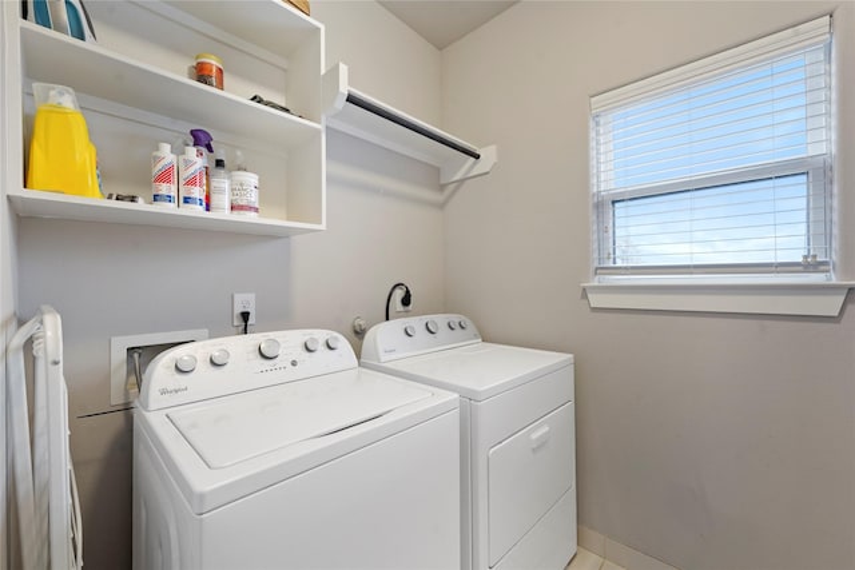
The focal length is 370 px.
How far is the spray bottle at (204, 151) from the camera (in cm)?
116.7
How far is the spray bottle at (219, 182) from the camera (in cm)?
114.3
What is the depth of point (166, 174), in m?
1.033
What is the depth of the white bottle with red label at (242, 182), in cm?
117.0
